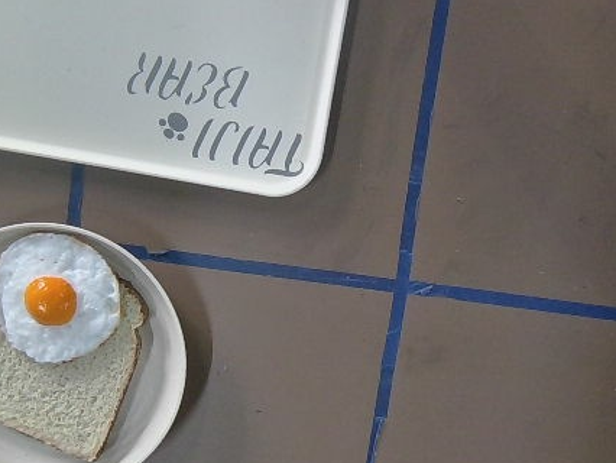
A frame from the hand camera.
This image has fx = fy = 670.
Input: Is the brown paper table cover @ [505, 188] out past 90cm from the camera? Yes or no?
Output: No.
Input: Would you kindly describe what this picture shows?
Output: A round plate holding a slice of bread topped with a fried egg sits near a white tray with grey lettering, on a brown surface marked with blue lines.
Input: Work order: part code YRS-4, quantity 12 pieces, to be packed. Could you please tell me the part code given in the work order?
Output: YRS-4
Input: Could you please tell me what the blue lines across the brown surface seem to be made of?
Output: They seem to be made of strips of adhesive tape.
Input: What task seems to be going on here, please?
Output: Possibly arranging or serving food
